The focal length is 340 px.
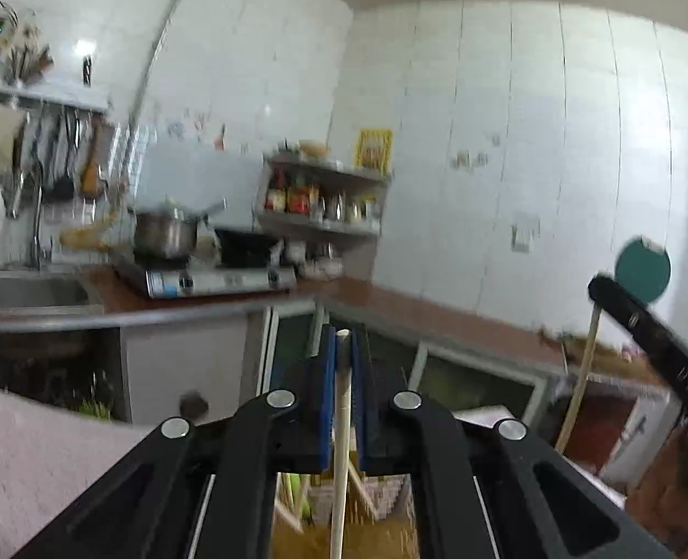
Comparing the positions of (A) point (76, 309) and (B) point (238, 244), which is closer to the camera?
(A) point (76, 309)

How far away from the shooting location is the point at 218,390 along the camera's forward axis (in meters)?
1.251

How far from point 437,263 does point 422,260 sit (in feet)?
0.293

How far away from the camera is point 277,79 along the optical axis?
1.671m

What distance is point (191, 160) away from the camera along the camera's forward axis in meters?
1.416

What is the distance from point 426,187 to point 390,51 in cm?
101.8

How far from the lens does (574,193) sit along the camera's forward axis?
1.367 metres

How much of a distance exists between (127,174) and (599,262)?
2204mm

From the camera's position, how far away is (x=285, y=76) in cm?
171.6

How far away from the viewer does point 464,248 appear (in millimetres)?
1721

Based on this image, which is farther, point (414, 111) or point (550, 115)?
point (414, 111)

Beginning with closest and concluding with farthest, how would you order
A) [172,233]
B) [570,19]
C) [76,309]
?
1. [76,309]
2. [172,233]
3. [570,19]

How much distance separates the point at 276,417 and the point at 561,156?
6.067 ft

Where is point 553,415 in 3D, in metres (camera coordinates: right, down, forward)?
(1.032, 0.699, 1.349)

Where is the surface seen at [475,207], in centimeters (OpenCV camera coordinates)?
(70.1, -37.4, 167.5)

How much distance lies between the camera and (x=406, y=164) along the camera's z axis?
187.7cm

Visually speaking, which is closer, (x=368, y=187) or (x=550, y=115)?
(x=550, y=115)

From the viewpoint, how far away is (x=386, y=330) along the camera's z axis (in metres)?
1.357

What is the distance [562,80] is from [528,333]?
4.502 ft

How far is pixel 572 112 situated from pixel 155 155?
6.793 feet

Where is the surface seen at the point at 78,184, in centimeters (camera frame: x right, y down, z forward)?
(-101.7, -33.8, 95.7)

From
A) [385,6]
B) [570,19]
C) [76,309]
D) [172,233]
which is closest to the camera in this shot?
[76,309]

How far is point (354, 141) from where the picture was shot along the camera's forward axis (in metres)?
2.064
